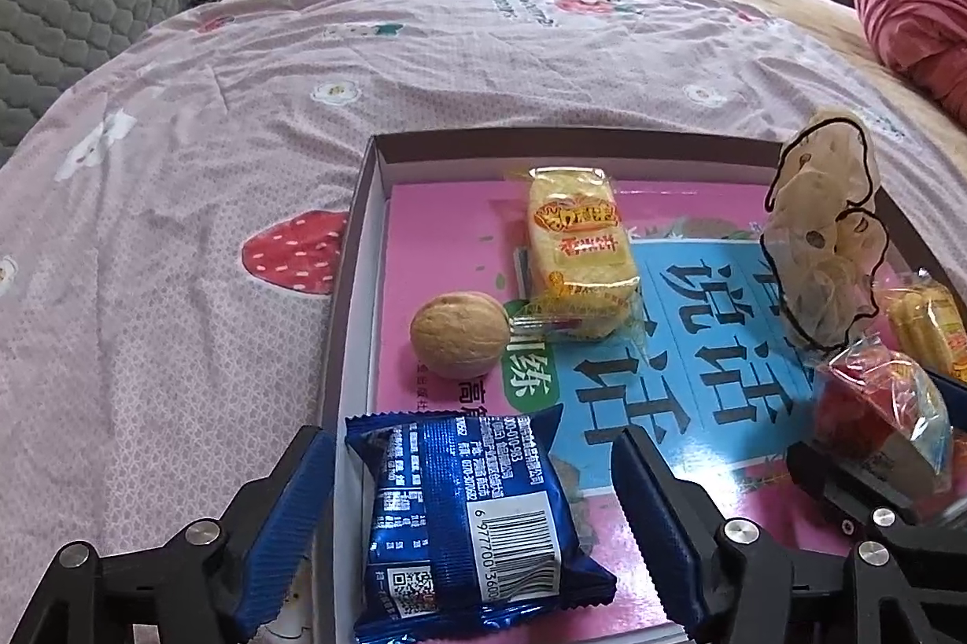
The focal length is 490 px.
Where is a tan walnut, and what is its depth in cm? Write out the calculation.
Position in the image: (459, 334)
Opposite edges: (410, 336), (510, 336)
Size in pixels = 510 - 410 = 100 px
Real size: about 3.4 cm
Distance = focal length * real size / size in pixels = 490 * 3.4 / 100 = 16.7 cm
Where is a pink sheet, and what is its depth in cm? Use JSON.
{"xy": [169, 145], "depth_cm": 28.1}
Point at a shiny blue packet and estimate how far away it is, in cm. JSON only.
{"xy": [470, 522], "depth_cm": 11.7}
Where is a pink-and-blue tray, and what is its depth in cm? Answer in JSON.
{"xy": [359, 255], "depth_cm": 18.5}
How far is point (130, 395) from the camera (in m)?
0.161
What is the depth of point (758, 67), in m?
0.356
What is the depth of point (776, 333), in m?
0.185
